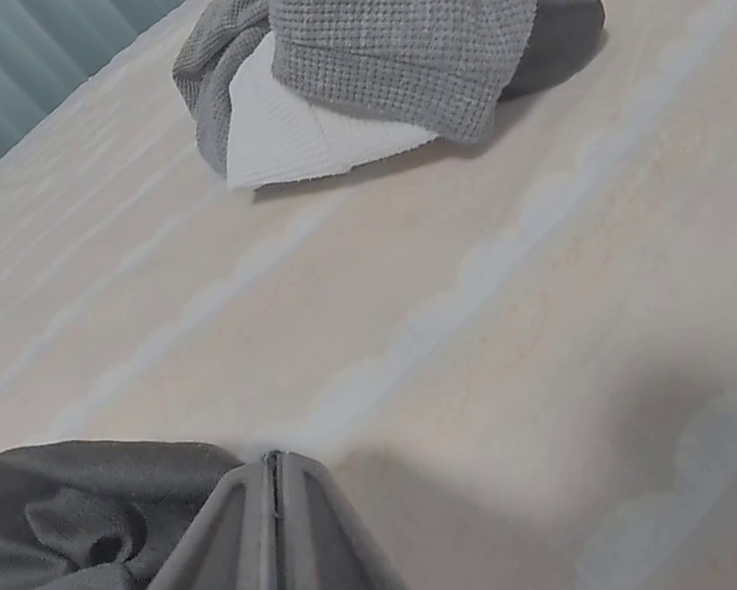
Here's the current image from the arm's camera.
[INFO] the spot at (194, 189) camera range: 9.8 inches
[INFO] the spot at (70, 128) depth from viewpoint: 22.6 inches
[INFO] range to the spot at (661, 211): 5.0 inches
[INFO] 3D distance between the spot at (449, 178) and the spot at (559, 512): 4.6 inches
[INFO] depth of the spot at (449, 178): 6.7 inches
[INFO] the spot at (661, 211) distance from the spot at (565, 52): 3.2 inches
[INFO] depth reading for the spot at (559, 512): 3.9 inches
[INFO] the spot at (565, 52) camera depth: 6.5 inches
